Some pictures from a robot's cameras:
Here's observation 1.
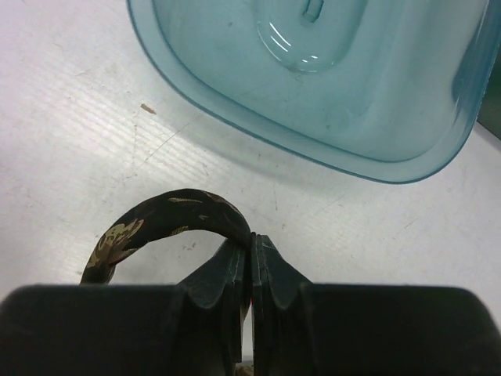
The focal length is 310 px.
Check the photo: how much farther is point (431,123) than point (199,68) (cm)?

It's 6.5 centimetres farther away.

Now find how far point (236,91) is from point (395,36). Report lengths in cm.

About 17.3 centimetres apart.

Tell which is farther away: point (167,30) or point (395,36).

It's point (395,36).

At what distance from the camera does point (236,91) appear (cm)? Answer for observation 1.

Roughly 25.5 centimetres from the viewpoint.

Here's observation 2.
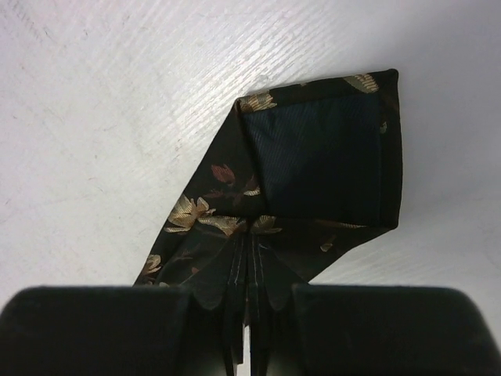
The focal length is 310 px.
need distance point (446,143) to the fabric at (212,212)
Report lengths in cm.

It's about 10.2 centimetres.

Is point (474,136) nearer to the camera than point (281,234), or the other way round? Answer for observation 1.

Point (281,234) is closer.

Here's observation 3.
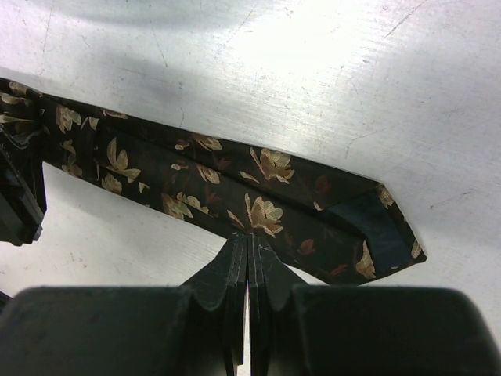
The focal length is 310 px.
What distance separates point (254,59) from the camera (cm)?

About 18.6 centimetres from the camera.

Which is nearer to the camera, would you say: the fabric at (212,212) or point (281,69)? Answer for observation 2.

Point (281,69).

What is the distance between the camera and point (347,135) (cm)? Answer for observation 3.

Around 18.1 centimetres.

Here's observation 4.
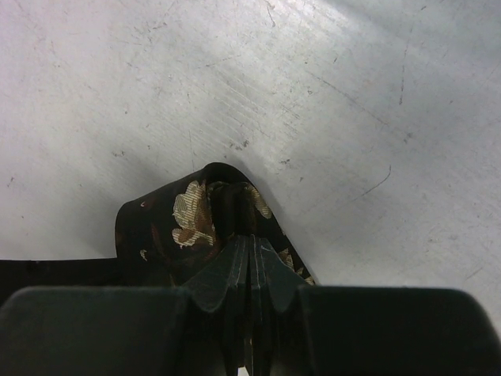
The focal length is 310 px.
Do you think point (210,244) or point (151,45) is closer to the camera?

Point (210,244) is the nearer one.

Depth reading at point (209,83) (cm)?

Estimated at 15.8 centimetres.

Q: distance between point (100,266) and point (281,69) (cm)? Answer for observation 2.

It comes to 17.1 centimetres.

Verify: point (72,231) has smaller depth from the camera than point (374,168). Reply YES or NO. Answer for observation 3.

NO

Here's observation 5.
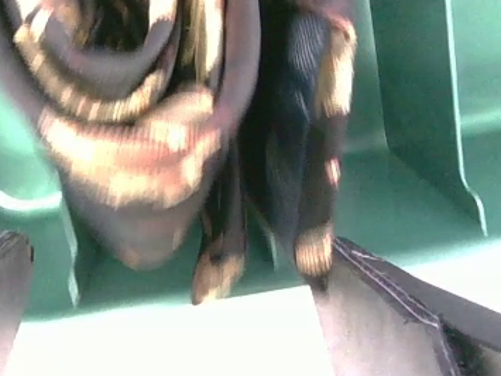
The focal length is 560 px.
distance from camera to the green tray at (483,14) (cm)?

The camera is 22.7 centimetres from the green tray at (483,14).

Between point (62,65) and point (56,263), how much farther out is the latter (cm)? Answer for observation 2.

About 7.6 centimetres further away.

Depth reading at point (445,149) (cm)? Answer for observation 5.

The camera is 18.4 centimetres from point (445,149).

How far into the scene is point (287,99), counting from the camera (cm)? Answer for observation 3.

It's about 18.7 centimetres away.

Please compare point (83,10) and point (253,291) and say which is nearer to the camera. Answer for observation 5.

Point (83,10) is the nearer one.

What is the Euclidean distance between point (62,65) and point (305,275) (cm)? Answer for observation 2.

I get 15.1 centimetres.

